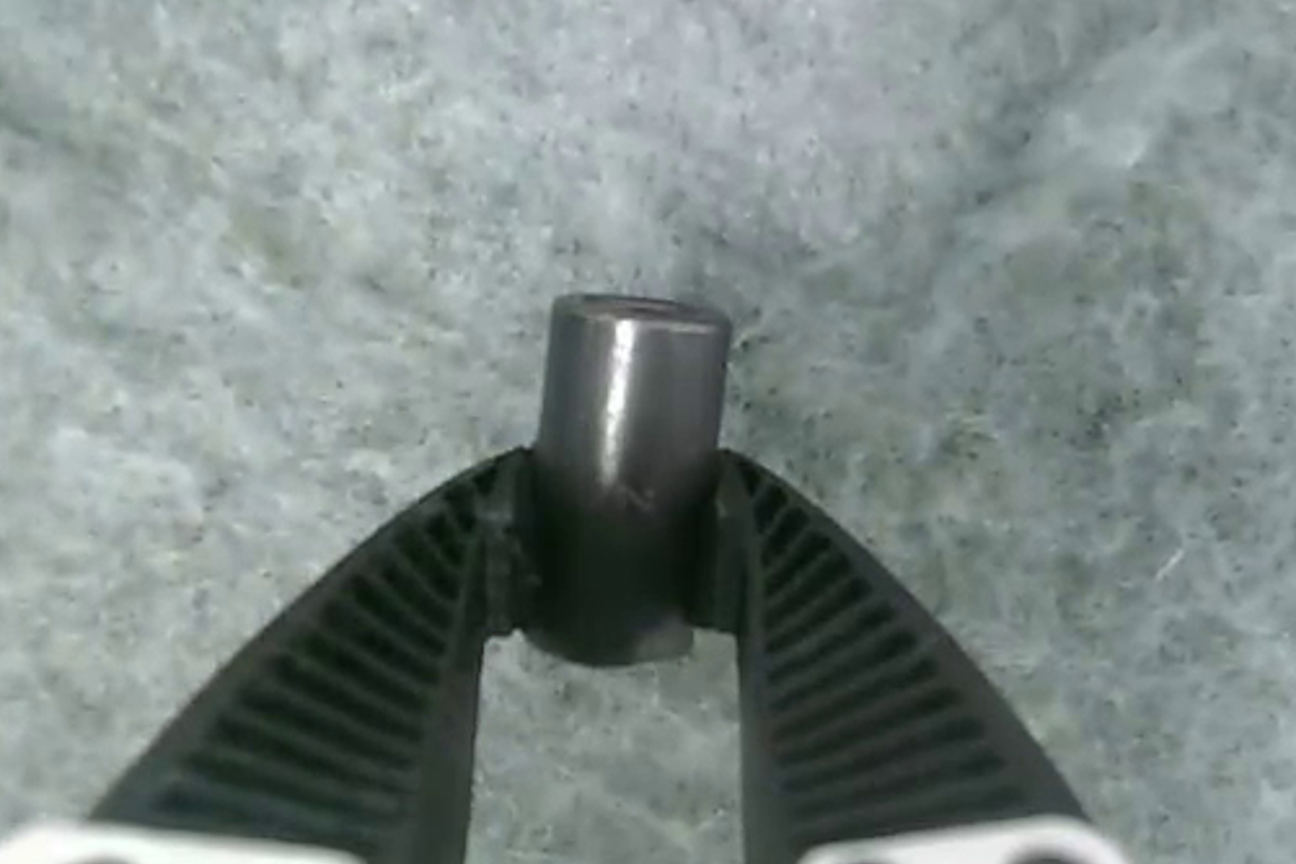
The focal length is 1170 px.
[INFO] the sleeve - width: 1.9 cm
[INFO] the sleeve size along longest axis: 3.8 cm
